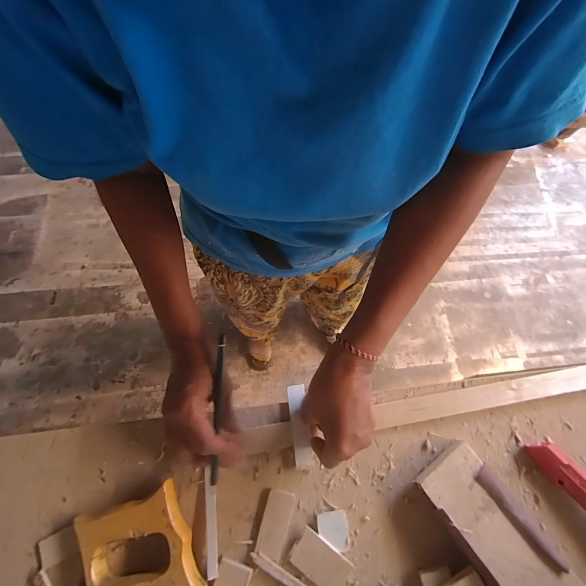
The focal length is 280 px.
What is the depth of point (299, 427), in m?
0.31
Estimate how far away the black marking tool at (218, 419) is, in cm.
28.2
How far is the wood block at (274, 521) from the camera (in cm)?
28.4
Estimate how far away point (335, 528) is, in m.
0.28
